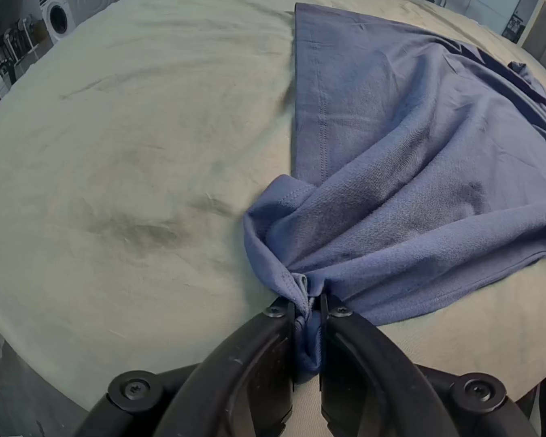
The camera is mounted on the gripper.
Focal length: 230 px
| the spot at [313, 192] or the spot at [345, 49] farther away | spot at [345, 49] |
| far object the spot at [405, 135] vs the spot at [169, 318] | spot at [405, 135] |
| depth at the spot at [339, 193] (cm) | 12 |
